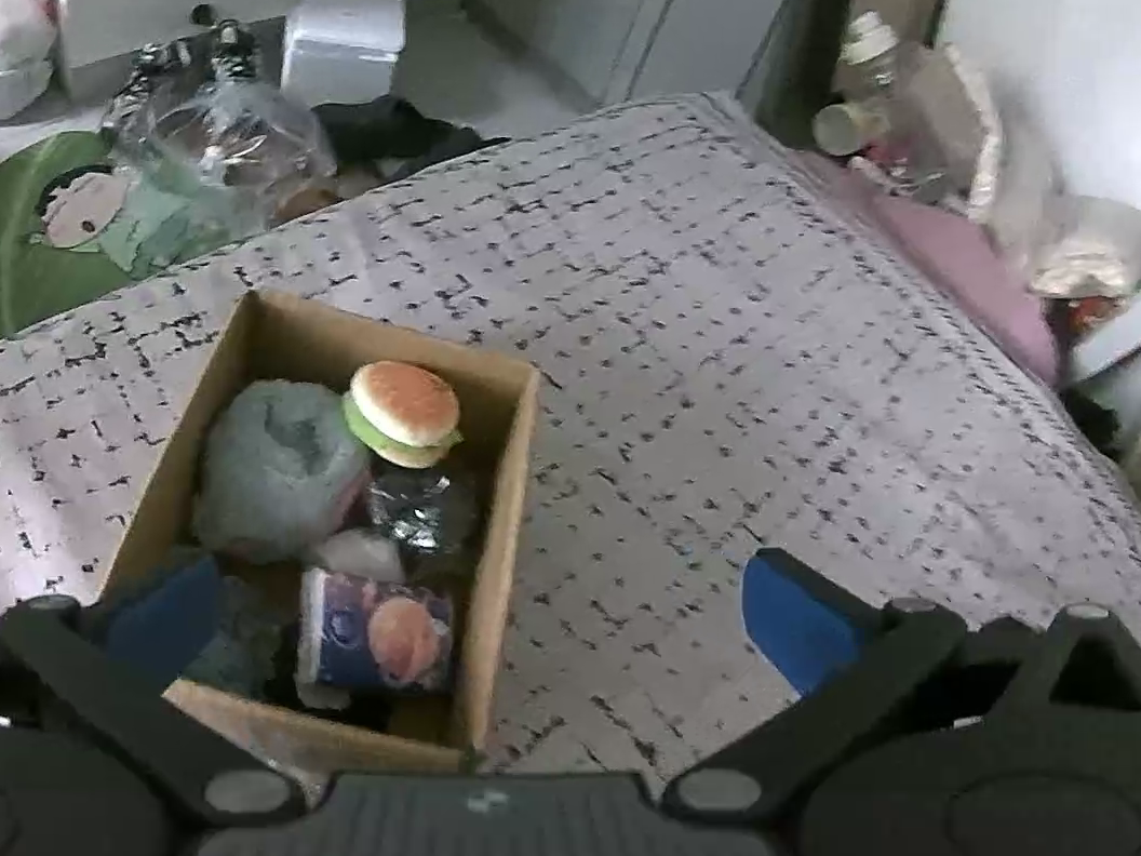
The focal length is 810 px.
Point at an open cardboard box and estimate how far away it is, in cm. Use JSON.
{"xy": [505, 508], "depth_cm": 34.9}
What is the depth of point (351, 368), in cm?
40.1
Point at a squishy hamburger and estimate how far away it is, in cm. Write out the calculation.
Position in the image: (404, 416)
Edges: (349, 387), (459, 442)
Size in pixels = √((459 - 349)² + (442 - 387)²) = 123 px
Real size ≈ 5.6 cm
Depth = focal length × real size / size in pixels = 810 × 5.6 / 123 = 36.9 cm
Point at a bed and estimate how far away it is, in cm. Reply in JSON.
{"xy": [764, 313], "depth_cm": 58.5}
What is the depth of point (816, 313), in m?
0.597
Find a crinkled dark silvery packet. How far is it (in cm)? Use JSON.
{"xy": [424, 513], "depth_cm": 36.6}
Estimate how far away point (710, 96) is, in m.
0.775
